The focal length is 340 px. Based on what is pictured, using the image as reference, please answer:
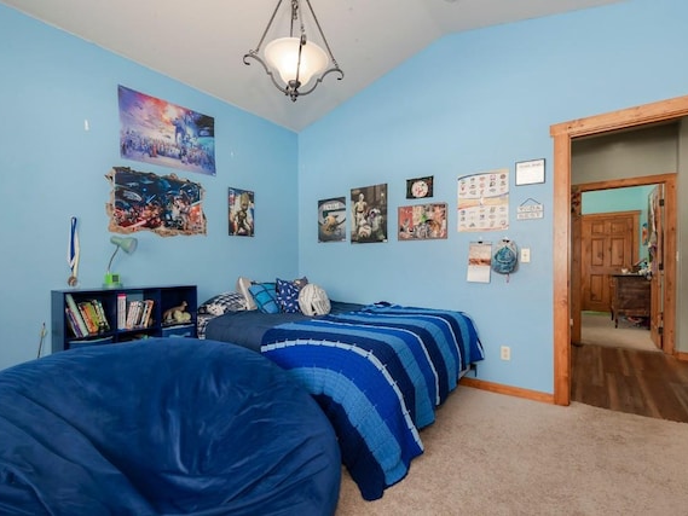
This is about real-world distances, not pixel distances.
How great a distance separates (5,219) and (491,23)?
4060mm

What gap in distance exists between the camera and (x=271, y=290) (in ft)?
11.4

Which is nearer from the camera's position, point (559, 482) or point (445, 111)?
point (559, 482)

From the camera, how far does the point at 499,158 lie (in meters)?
3.02

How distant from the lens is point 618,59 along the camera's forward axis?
258 centimetres

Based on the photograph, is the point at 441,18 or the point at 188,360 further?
the point at 441,18

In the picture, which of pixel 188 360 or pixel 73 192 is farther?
pixel 73 192

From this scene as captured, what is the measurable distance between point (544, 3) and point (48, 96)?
3.79 m

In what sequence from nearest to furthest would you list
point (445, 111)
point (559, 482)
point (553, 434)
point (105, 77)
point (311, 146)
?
point (559, 482)
point (553, 434)
point (105, 77)
point (445, 111)
point (311, 146)

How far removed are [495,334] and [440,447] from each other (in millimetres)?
1309

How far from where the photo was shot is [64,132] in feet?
8.24

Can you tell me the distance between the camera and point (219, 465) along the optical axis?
3.80ft

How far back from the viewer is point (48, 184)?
244 cm

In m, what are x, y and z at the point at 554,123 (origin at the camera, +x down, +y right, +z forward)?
(-1.08, 1.68, 2.79)

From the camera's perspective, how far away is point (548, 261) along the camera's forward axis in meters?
2.80

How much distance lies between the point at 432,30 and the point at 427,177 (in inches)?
52.0

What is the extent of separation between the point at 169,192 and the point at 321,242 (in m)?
1.79

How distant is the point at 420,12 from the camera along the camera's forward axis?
9.64ft

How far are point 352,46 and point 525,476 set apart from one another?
11.5ft

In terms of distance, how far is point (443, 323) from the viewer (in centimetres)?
264

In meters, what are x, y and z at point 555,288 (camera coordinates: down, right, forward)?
(0.24, 1.68, 2.76)

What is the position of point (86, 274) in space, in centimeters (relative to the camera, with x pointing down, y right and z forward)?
(13, -202, 261)

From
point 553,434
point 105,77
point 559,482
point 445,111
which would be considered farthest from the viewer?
point 445,111
